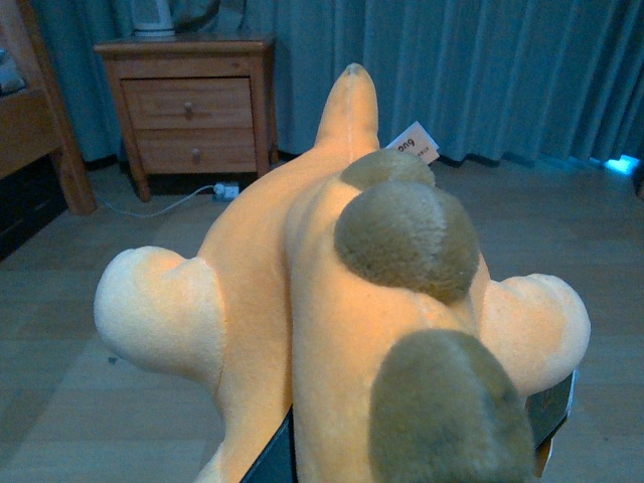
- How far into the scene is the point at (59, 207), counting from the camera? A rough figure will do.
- Somewhere near 1.29 meters.
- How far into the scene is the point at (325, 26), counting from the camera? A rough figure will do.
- Somewhere near 1.33 meters.
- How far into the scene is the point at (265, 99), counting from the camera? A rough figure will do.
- Somewhere near 1.19 meters.
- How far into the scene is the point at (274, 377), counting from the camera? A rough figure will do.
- Somewhere near 0.12 meters.
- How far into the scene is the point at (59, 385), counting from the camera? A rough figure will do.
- Somewhere near 0.74 meters.
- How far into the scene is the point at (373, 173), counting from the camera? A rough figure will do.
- Somewhere near 0.08 meters.
